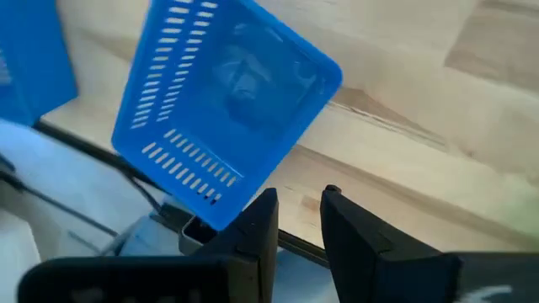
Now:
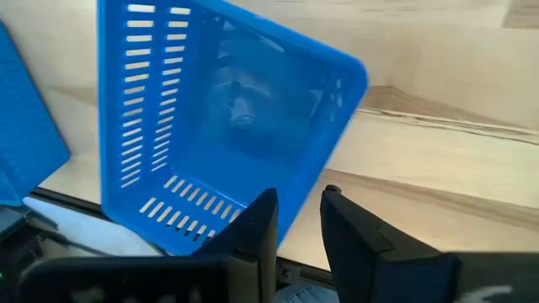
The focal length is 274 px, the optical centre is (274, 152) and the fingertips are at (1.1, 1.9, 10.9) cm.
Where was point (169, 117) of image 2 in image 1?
[182, 78]
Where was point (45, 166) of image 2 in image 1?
[54, 98]
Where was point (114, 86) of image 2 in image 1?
[150, 43]
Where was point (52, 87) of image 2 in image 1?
[79, 29]
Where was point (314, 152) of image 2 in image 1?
[292, 131]
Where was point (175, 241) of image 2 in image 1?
[169, 181]
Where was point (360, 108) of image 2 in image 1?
[336, 103]
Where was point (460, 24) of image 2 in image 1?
[417, 56]
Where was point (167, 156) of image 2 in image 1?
[171, 111]
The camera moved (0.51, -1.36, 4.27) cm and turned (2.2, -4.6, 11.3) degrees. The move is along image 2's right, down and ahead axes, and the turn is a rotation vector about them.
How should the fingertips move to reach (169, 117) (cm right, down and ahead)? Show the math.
In image 1: (182, 78)
Lens distortion: small
Corrected for the turn = (182, 78) rotated by (-2.2, 4.6, -11.3) degrees = (195, 107)
Disparity in x = 195 − 169 = 26 px
Pixels from centre = 195 − 274 = -79 px
Depth = (focal length × move right − pixels from centre × move ahead) ÷ disparity = (274 × 0.51 − (-79) × 4.27) ÷ 26 = (139.74 − (-337.33)) ÷ 26 = 477.07 ÷ 26 = 18.3 cm
Right of the camera = (x − centre x) × depth ÷ focal length = (169 − 274) × 18.3 ÷ 274 = -7.0 cm
Down from the camera = (y − centre y) × depth ÷ focal length = (117 − 152) × 18.3 ÷ 274 = -2.3 cm
Offset = (right, down, depth) − fingertips = (-7.0, -2.3, 18.3) − (1.1, 1.9, 10.9) = (-8.1, -4.2, 7.4) cm
If I closed now, would that point be between the fingertips? no
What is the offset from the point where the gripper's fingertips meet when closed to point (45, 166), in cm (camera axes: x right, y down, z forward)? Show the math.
In image 1: (54, 98)
Lens distortion: small
Corrected for the turn = (54, 98) rotated by (-2.2, 4.6, -11.3) degrees = (84, 151)
Disparity in x = 84 − 45 = 39 px
Pixels from centre = 84 − 274 = -190 px
Depth = (focal length × move right − pixels from centre × move ahead) ÷ disparity = (274 × 0.51 − (-190) × 4.27) ÷ 39 = (139.74 − (-811.3)) ÷ 39 = 951.04 ÷ 39 = 24.4 cm
Right of the camera ≈ -20.8 cm
Down from the camera ≈ 1.2 cm
Offset = (right, down, depth) − fingertips = (-20.8, 1.2, 24.4) − (1.1, 1.9, 10.9) = (-21.9, -0.7, 13.5) cm
If I closed now, would that point be between the fingertips? no
